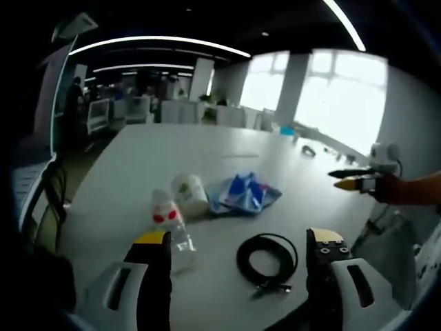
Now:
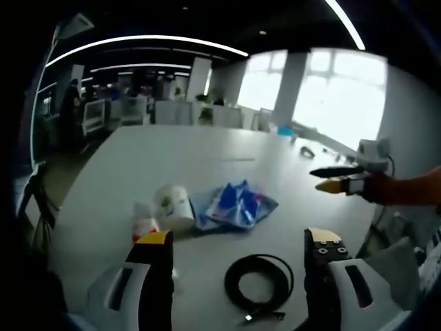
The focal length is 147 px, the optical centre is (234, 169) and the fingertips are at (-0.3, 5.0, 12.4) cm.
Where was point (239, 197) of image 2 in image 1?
[247, 186]
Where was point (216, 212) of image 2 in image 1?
[228, 198]
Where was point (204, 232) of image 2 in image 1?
[218, 215]
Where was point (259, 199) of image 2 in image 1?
[265, 189]
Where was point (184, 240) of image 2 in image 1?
[200, 222]
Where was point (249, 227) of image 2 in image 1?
[257, 212]
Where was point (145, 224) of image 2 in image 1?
[165, 206]
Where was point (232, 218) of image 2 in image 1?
[242, 203]
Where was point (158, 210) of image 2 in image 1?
[176, 196]
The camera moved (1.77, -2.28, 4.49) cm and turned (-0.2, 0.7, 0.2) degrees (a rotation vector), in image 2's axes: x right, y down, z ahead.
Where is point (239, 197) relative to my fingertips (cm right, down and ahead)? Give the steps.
In image 1: (247, 186)
Lens distortion: small
Corrected for the turn = (247, 186) rotated by (0.2, -0.7, -0.2) degrees = (245, 185)
Parallax in y = 185 - 197 = -12 px
Pixels from centre = 185 - 169 = 16 px
Depth = (focal length × move down - pixels from centre × move ahead) / parallax = (147 × (-2.28) - 16 × 4.49) / (-12) = (-335.16 - 71.84) / (-12) = -407 / (-12) = 33.9 cm
Right of the camera = (x - centre x) × depth / focal length = (239 - 234) × 33.9 / 147 = 1.2 cm
Down from the camera = (y - centre y) × depth / focal length = (197 - 169) × 33.9 / 147 = 6.5 cm
From the fingertips = (right, down, depth) - fingertips = (1.2, 6.5, 33.9) - (-0.3, 5.0, 12.4) = (1.5, 1.5, 21.5) cm
Would closing now pinch that exact spot? no
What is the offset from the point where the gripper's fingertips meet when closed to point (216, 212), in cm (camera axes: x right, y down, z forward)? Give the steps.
In image 1: (228, 198)
Lens distortion: too large to triangulate
Estimated depth ≈ 29.8 cm
Right of the camera = (x - centre x) × depth / focal length = (216 - 234) × 29.8 / 147 = -3.6 cm
Down from the camera = (y - centre y) × depth / focal length = (212 - 169) × 29.8 / 147 = 8.7 cm
From the fingertips = (right, down, depth) - fingertips = (-3.6, 8.7, 29.8) - (-0.3, 5.0, 12.4) = (-3.3, 3.7, 17.4) cm
Would closing now pinch that exact spot? no
